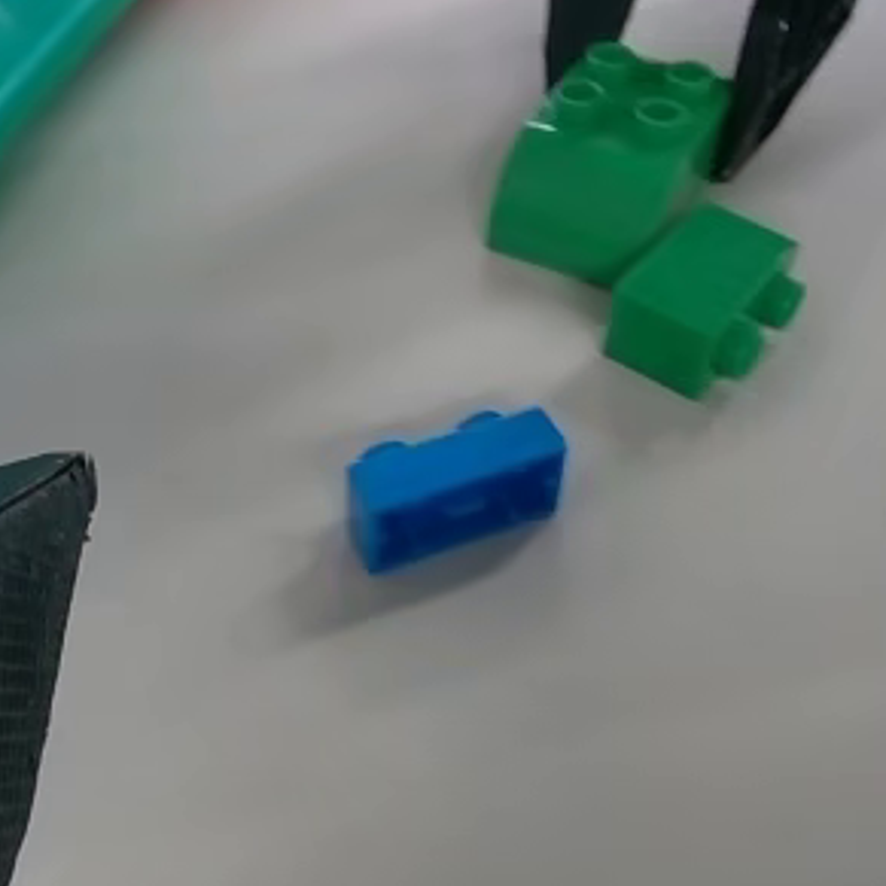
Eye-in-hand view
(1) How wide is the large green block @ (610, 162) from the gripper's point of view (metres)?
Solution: 0.035 m
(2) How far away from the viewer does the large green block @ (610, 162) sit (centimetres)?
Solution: 21.8 cm
